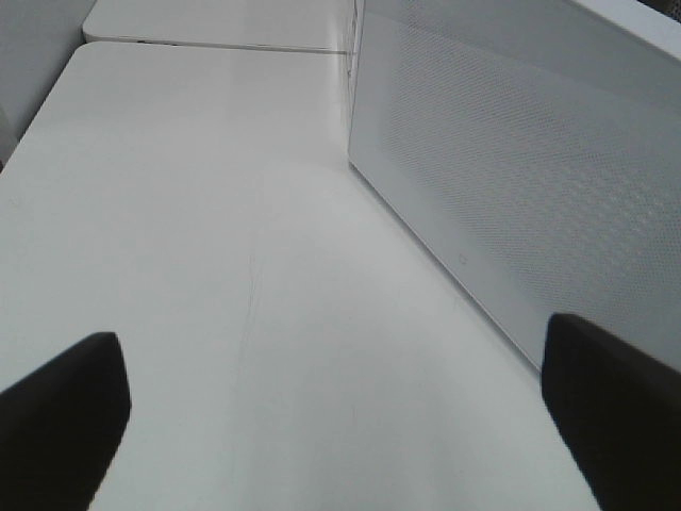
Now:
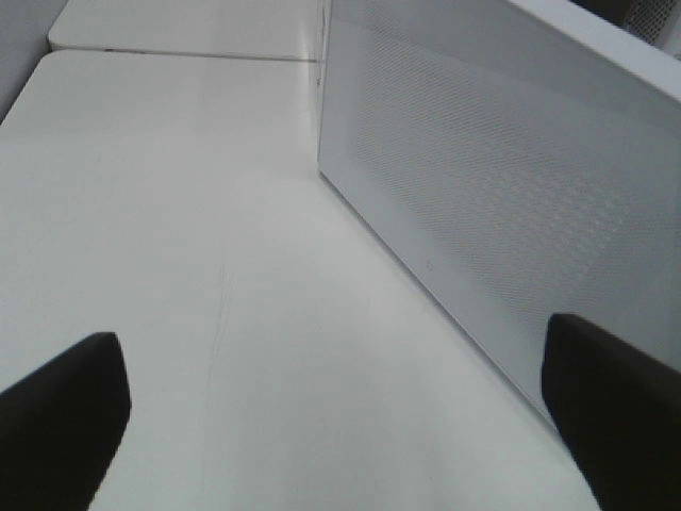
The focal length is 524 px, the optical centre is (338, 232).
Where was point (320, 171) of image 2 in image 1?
[350, 163]
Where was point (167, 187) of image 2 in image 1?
[199, 179]
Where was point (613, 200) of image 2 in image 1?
[661, 199]
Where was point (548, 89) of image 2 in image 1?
[595, 84]
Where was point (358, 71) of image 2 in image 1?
[392, 64]
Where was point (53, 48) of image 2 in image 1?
[87, 39]
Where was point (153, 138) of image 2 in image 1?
[185, 130]
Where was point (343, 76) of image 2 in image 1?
[377, 68]
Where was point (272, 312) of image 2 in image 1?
[303, 305]
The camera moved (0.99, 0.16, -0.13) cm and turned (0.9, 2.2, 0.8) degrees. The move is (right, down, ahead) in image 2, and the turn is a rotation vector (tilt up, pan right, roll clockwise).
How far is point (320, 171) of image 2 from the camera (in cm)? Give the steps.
Match in image 1: (350, 163)
Lens distortion: small
Without the rotation = (350, 163) rotated by (-0.9, -2.2, -0.8) degrees = (329, 171)
Shift in x = 329 − 320 = 9 px, too small to triangulate
Estimated depth ≈ 55.9 cm
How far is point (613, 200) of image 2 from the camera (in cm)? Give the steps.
Match in image 1: (661, 199)
Lens distortion: small
Without the rotation = (661, 199) rotated by (-0.9, -2.2, -0.8) degrees = (633, 204)
Shift in x = 633 − 613 = 20 px
Pixels from centre = 633 − 338 = 295 px
Depth = (focal length × move right − pixels from centre × move ahead) / shift = (524 × 0.99 − 295 × (-0.13)) / 20 = (518.76 − (-38.35)) / 20 = 557.11 / 20 = 27.9 cm
